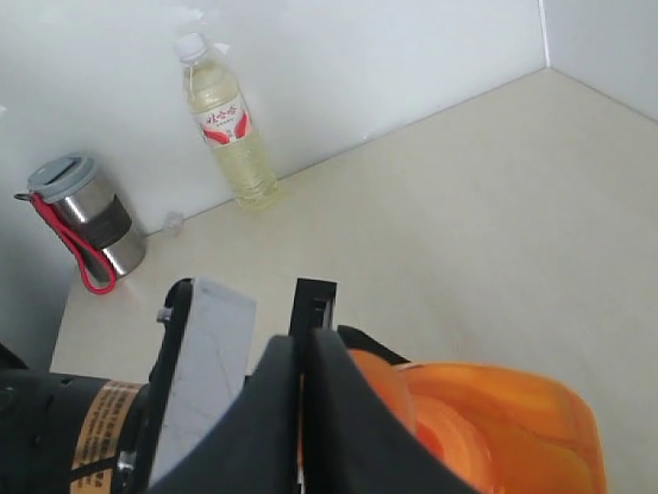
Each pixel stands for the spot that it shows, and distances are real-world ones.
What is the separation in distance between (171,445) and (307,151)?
64.4 centimetres

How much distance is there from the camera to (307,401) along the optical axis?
103mm

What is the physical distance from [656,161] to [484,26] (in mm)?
283

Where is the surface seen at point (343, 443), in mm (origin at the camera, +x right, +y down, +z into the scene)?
(2, 26, 79)

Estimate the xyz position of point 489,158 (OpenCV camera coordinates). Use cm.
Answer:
(19.2, -10.6, 70.7)

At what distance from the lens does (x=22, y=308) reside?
795 mm

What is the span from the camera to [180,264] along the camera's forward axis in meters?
0.716

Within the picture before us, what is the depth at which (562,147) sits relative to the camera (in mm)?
683

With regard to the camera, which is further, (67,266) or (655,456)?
(67,266)

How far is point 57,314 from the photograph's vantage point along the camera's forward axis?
815mm

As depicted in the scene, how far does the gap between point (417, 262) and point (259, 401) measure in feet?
1.666

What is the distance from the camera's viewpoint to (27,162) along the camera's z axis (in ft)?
2.292

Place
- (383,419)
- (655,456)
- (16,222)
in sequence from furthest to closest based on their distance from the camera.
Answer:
(16,222), (655,456), (383,419)

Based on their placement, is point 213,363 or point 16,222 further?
point 16,222

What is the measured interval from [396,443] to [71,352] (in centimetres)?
63.4

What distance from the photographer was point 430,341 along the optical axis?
0.500 m

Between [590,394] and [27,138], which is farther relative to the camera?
[27,138]

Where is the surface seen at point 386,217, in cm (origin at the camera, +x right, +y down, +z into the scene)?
(6.5, -3.4, 66.7)

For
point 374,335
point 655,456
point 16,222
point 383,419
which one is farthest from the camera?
point 16,222

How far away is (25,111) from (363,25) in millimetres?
413

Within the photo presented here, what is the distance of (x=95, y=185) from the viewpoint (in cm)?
68.8

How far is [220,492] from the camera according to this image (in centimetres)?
6.7

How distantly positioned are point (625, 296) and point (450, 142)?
34.0cm
